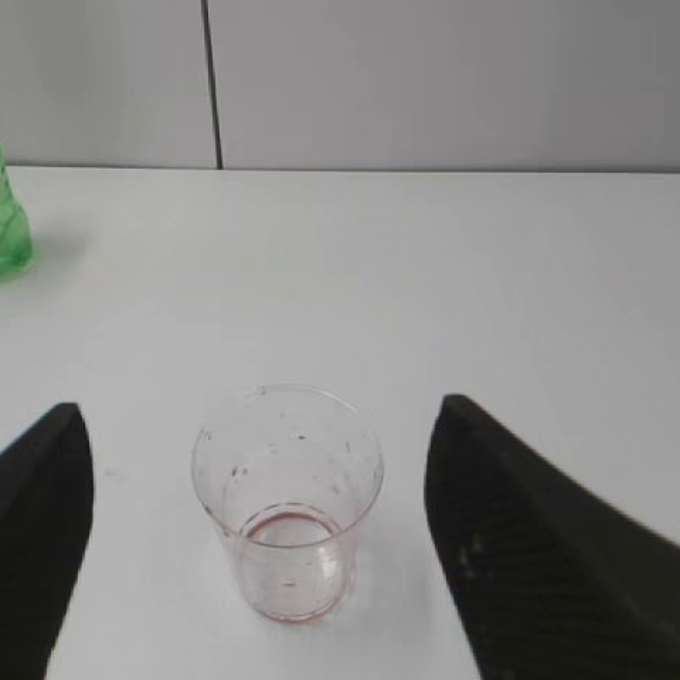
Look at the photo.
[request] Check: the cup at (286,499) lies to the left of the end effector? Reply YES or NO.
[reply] NO
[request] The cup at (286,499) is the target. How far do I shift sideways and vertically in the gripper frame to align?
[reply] 0.015 meters right; 0.158 meters down
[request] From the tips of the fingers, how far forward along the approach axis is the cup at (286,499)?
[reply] about 0.182 meters
